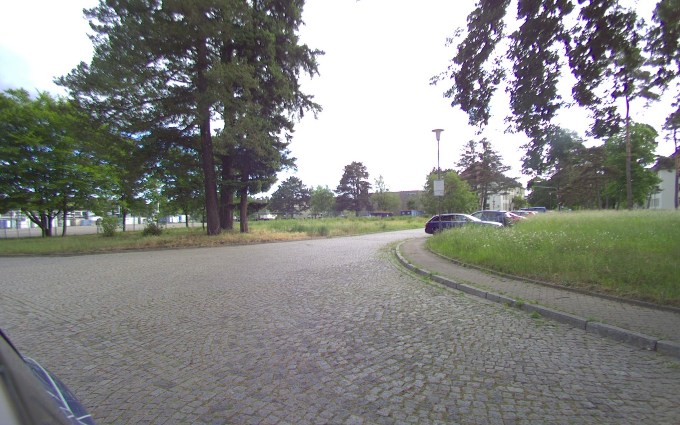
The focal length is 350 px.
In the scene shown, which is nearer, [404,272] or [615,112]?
[615,112]

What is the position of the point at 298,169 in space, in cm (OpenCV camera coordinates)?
(-317, -355, 3073)

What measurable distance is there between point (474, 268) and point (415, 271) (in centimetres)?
154

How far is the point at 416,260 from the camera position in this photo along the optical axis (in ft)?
39.9

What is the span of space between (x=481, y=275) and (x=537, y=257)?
2039 millimetres

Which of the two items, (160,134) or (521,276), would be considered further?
(160,134)

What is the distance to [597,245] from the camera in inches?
466

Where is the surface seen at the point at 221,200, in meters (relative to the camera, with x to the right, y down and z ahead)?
(-7.87, -0.75, 24.54)

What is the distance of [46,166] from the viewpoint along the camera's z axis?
2654 centimetres

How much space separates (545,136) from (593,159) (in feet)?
2.93

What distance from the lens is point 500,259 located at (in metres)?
9.15

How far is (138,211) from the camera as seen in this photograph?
39.6m

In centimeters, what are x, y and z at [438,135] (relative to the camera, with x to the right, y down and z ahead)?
(497, -352, 1687)

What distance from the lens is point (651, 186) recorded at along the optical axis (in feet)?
225

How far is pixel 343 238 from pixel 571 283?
1981cm

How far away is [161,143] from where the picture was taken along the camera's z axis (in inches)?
832

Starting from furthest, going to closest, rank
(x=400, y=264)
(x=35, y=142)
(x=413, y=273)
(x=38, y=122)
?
(x=38, y=122) > (x=35, y=142) > (x=400, y=264) > (x=413, y=273)

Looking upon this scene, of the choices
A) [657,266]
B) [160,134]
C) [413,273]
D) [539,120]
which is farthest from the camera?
[160,134]

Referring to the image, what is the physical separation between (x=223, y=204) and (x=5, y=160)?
15.0 metres

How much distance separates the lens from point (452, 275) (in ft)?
29.1

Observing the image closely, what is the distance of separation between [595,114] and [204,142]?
61.5ft

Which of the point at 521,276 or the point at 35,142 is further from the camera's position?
the point at 35,142

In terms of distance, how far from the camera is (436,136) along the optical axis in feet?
55.7
